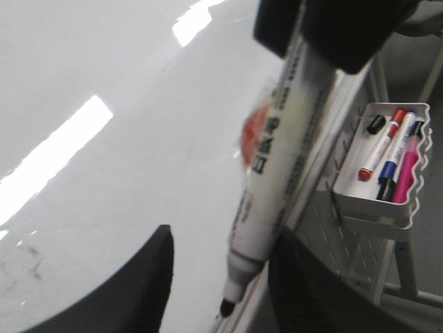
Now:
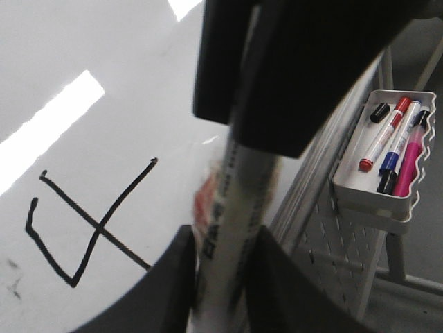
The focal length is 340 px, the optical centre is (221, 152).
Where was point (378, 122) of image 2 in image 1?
[375, 133]
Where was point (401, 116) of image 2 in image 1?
[397, 127]
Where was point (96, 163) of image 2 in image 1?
[107, 164]
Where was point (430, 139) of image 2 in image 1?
[426, 149]
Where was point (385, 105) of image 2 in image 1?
[382, 117]
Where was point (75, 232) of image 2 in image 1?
[88, 224]
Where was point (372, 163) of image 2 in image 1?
[370, 172]
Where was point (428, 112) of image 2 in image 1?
[423, 122]
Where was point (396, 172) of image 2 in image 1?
[395, 180]
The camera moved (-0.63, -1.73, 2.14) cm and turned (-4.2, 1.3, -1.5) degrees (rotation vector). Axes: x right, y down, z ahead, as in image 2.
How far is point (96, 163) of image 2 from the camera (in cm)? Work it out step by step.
Match in image 1: (107, 164)
Lens distortion: small
With the camera's turn undone = (107, 164) rotated by (4.2, -1.3, 1.5) degrees = (98, 136)
Disparity in y = 136 - 163 = -27 px
Pixels from centre = 136 - 152 = -16 px
Depth = (focal length * move down - pixels from centre * move ahead) / disparity = (340 * (-1.73) - (-16) * 2.14) / (-27) = (-588.2 - (-34.24)) / (-27) = -553.96 / (-27) = 20.5 cm
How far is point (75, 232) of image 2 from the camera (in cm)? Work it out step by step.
Match in image 1: (88, 224)
Lens distortion: small
With the camera's turn undone = (88, 224) rotated by (4.2, -1.3, 1.5) degrees = (79, 195)
Disparity in y = 195 - 232 = -37 px
Pixels from centre = 195 - 152 = 43 px
Depth = (focal length * move down - pixels from centre * move ahead) / disparity = (340 * (-1.73) - 43 * 2.14) / (-37) = (-588.2 - 92.02) / (-37) = -680.22 / (-37) = 18.4 cm
